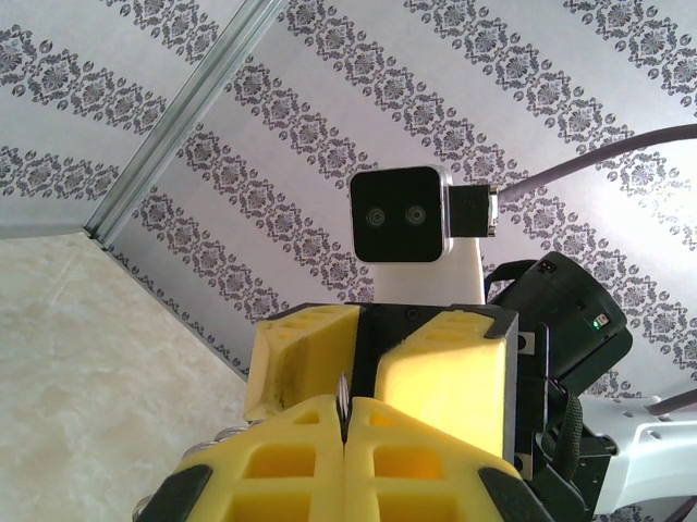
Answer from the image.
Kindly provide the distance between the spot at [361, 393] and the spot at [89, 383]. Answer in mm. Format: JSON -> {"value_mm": 388}
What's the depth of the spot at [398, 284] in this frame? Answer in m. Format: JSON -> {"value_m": 0.198}
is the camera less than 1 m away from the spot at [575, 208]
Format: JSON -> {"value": true}
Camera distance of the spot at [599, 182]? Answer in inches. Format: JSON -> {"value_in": 24.5}
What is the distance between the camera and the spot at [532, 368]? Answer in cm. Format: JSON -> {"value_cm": 17.4}
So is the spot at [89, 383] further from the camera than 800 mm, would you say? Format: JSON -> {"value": false}
